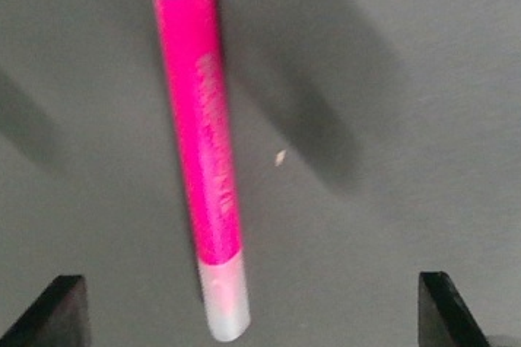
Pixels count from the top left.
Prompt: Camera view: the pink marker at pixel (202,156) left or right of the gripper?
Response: Left

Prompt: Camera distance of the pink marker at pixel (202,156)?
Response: 6 inches

